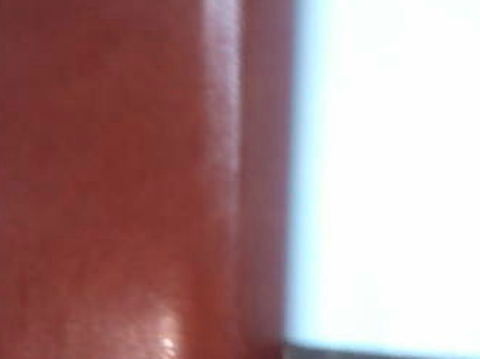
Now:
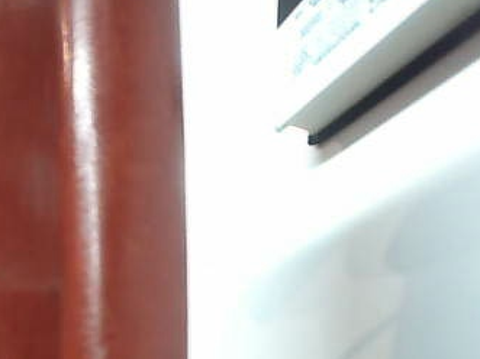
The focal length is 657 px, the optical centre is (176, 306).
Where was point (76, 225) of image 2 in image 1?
moved
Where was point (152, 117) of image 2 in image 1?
moved
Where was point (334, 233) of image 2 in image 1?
out of view
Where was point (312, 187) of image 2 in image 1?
out of view
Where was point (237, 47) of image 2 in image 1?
out of view
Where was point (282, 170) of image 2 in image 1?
out of view
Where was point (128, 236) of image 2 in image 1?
moved
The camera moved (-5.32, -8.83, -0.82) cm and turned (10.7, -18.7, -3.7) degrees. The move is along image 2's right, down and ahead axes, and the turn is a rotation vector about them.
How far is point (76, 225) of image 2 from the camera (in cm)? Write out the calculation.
Match in image 1: it moved, so can't triangulate
Depth by eye ~ 8.7 cm
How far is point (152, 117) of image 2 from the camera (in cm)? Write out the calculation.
Match in image 1: it moved, so can't triangulate
Depth by eye ~ 8.8 cm
